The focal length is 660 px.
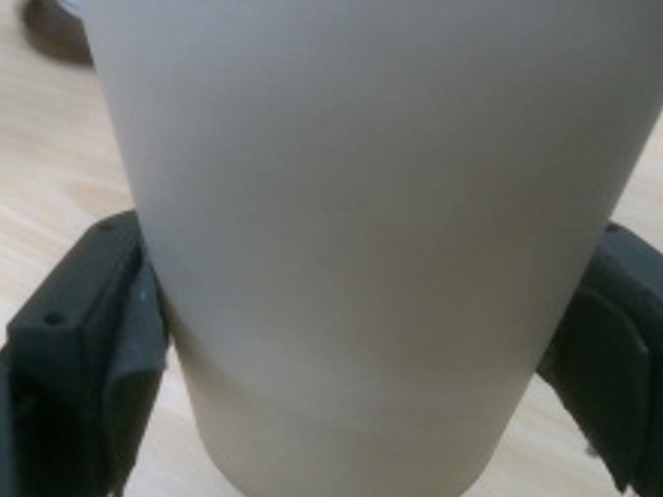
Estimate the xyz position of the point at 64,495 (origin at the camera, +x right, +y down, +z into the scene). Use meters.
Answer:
(-0.028, 0.025, 0.067)

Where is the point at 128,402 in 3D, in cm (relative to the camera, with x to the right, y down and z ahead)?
(-2.1, 1.6, 6.9)

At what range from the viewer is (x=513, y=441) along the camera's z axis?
168 millimetres

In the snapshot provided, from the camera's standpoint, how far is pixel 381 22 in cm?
4.0

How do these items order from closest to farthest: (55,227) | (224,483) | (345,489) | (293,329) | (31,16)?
(293,329) → (345,489) → (224,483) → (55,227) → (31,16)

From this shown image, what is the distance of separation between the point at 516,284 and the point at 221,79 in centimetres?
3.3

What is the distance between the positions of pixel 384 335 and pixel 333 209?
0.053 feet

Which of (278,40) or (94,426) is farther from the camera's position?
(94,426)

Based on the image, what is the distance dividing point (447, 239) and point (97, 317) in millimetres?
36

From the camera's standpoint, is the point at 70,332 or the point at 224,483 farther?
the point at 224,483

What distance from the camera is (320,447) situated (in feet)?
0.256

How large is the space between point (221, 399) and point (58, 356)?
2.4 cm

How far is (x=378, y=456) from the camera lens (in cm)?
7.9

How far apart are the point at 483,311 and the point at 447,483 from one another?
0.039m

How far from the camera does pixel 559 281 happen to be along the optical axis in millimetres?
66

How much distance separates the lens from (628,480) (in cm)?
7.7

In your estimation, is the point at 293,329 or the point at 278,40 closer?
the point at 278,40

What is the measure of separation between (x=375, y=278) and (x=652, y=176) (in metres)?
0.239

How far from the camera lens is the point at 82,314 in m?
0.064

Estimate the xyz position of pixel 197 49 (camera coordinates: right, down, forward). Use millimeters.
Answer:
(-10, -14, 45)

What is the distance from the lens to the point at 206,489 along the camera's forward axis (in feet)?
0.499

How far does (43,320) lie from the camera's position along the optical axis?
0.206 feet

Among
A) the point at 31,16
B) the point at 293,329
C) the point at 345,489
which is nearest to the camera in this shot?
the point at 293,329
